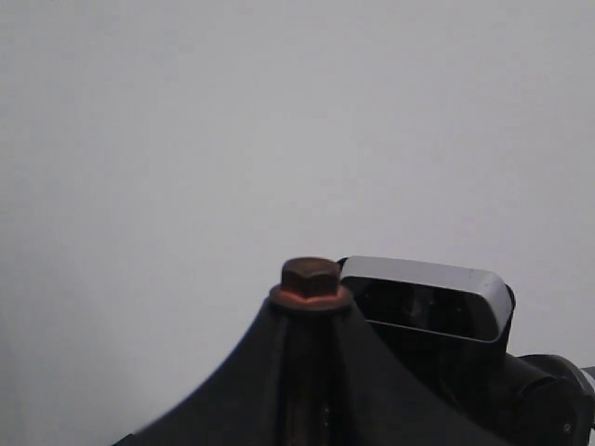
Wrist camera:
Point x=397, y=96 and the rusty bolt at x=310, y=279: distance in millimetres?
532 millimeters
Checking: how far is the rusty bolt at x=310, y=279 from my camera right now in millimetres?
106 millimeters
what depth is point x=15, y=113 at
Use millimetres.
678 millimeters
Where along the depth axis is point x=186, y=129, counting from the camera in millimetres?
651 millimeters
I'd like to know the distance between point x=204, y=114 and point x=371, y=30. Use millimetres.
253 millimeters
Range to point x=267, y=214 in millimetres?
646 millimeters
